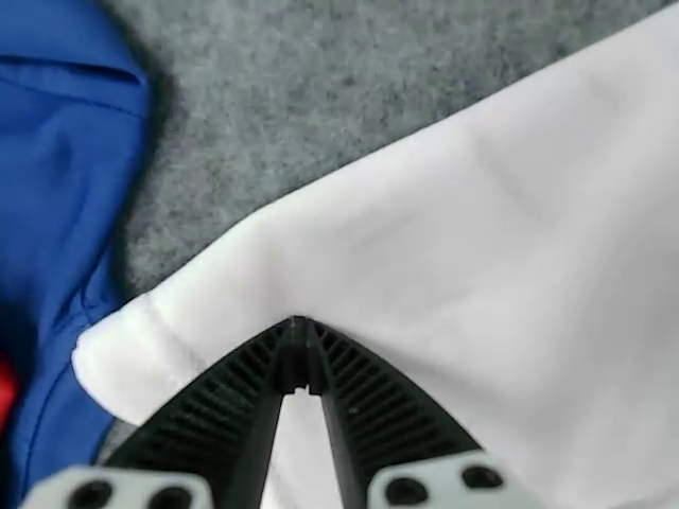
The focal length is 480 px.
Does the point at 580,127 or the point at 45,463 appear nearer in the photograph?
the point at 580,127

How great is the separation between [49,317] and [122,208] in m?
0.033

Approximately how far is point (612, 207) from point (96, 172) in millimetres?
116

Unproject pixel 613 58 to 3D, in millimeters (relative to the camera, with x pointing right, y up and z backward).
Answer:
(60, 40, -101)

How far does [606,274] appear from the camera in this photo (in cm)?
11.0

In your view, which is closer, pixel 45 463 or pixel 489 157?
pixel 489 157

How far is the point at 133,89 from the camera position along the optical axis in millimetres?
104

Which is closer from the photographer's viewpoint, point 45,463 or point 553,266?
point 553,266

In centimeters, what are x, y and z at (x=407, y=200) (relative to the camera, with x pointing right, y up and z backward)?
(1.8, 1.1, -10.8)

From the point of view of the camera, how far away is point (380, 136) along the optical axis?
11.0 cm

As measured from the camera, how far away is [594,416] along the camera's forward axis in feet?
0.385

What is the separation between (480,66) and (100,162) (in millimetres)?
87

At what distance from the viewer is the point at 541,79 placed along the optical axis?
10.3cm

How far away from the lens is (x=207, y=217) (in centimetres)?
11.8

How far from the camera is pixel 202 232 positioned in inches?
4.66

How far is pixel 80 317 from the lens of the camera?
0.119 meters

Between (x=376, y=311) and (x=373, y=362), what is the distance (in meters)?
0.014

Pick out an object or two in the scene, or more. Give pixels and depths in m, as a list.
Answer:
- white shirt [477, 244]: 0.110 m
- blue shirt [53, 159]: 0.112 m
